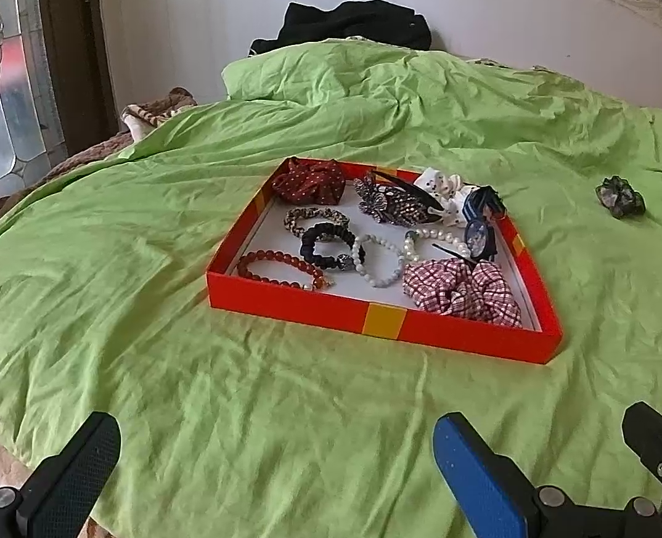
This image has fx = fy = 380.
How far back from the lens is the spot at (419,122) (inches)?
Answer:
Approx. 25.9 inches
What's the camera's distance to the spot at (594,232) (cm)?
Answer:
Approx. 44.1 centimetres
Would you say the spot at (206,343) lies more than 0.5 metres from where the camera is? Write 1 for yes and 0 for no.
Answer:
0
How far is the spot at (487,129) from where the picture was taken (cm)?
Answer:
Approx. 63.2 centimetres
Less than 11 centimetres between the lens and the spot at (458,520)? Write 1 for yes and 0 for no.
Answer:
0
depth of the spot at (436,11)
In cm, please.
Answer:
Approx. 79.8 centimetres
